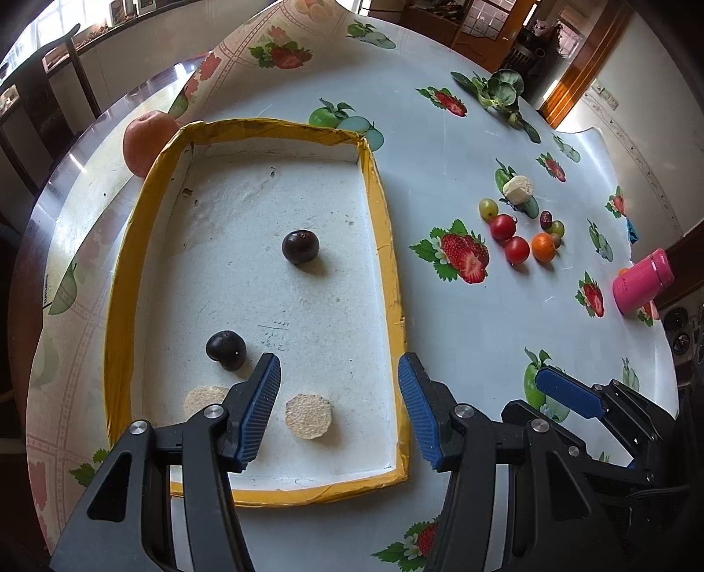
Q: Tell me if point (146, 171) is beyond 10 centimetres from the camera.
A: Yes
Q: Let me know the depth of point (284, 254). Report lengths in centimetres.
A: About 19.9 centimetres from the camera.
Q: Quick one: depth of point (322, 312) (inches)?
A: The camera is 7.8 inches from point (322, 312).
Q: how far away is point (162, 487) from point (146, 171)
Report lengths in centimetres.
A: Around 27.7 centimetres, point to point.
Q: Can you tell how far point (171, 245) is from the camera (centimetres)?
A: It's about 19.6 centimetres away.
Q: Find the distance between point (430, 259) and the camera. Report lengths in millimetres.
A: Its depth is about 239 millimetres.
